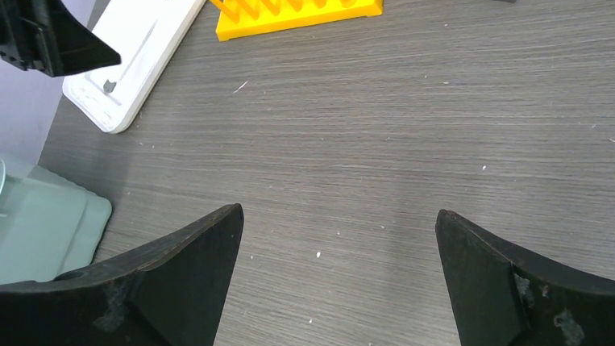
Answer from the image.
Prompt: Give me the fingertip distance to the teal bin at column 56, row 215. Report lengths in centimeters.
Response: About 43.6 centimeters straight-line.

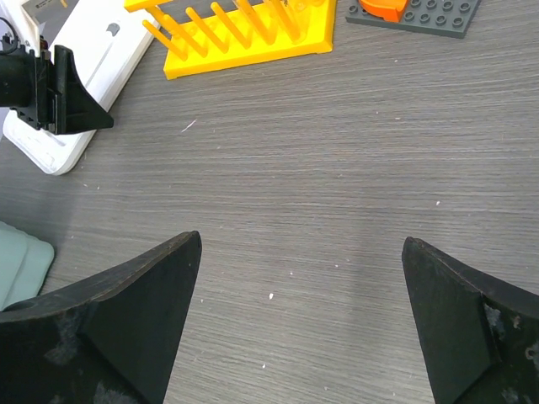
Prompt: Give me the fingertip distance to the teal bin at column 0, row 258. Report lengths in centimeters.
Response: About 44.5 centimeters straight-line.

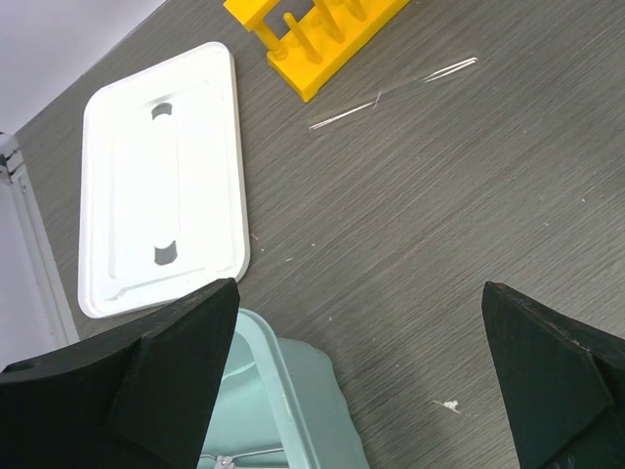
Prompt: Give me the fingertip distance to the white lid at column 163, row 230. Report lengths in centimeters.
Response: About 38.5 centimeters straight-line.

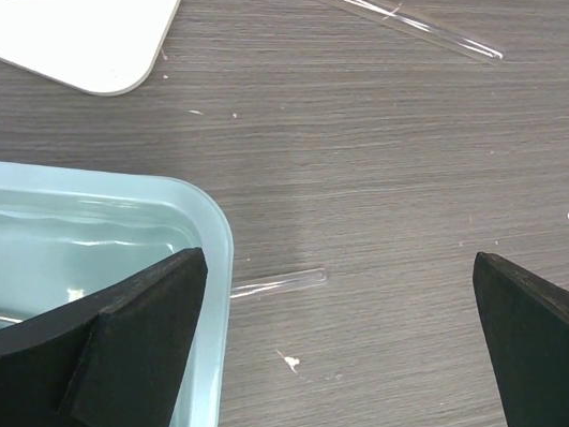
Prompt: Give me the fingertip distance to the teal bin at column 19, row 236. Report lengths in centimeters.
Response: About 25.4 centimeters straight-line.

